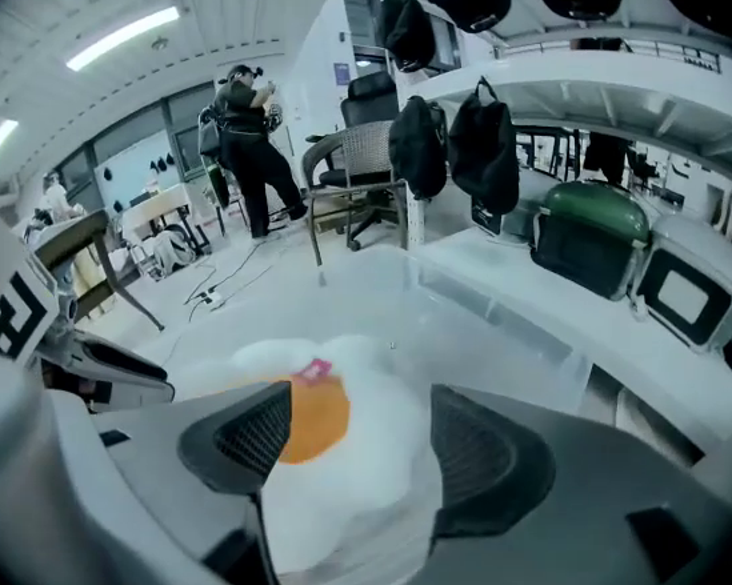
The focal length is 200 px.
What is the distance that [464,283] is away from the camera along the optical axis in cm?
31.7

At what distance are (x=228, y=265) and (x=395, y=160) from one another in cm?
144.6

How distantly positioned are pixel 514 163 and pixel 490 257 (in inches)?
13.72

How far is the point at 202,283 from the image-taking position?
3.883ft

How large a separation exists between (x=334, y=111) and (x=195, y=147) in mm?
2468

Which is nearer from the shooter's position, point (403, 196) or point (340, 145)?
point (403, 196)

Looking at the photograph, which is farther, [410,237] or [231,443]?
[410,237]

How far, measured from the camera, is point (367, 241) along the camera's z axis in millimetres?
1248

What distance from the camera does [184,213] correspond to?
61.99 inches

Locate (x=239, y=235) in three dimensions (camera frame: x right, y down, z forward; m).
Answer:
(-1.526, -0.693, 2.135)

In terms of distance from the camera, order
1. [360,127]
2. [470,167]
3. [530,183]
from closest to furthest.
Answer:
[470,167] → [530,183] → [360,127]

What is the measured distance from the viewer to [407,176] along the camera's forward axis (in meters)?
0.48

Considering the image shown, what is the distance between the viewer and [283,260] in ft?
4.09

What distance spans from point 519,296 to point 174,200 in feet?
8.29

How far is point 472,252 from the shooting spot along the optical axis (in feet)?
2.02

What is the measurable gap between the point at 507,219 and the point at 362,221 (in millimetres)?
846

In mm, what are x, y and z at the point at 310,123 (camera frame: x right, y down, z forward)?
(-869, -2728, 2600)

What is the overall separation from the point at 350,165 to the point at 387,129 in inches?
9.98

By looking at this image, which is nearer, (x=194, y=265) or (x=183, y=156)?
(x=194, y=265)

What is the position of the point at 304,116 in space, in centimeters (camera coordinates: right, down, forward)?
(-94.3, -280.9, 251.3)

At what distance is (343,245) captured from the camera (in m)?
1.26

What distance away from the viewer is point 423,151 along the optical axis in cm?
40.2

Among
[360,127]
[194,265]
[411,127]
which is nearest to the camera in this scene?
[411,127]
